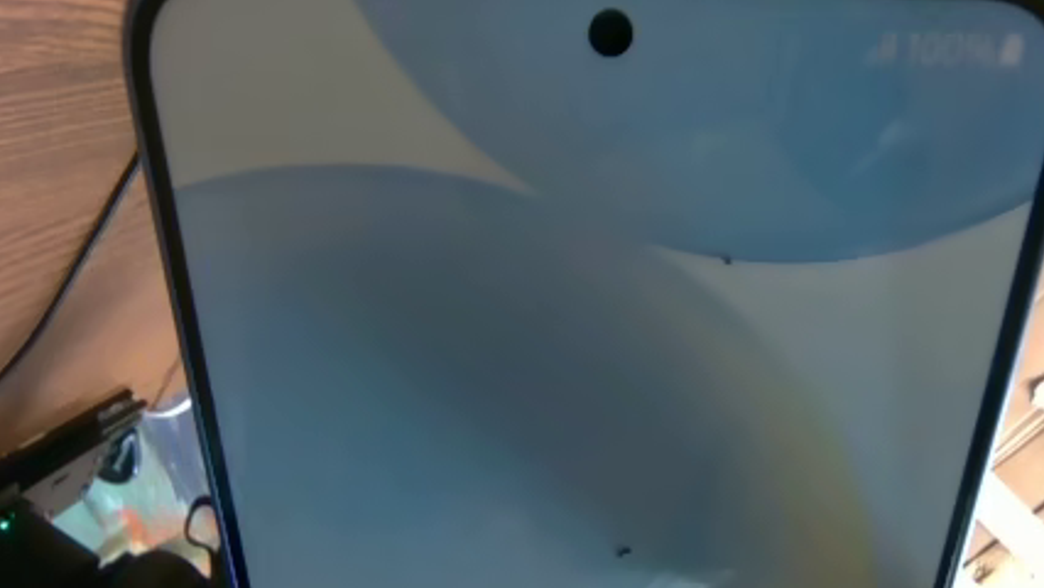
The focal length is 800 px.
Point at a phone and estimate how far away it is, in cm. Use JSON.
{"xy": [606, 214], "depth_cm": 6.6}
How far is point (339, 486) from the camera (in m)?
0.076
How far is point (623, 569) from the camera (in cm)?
8.0
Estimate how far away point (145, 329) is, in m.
0.566
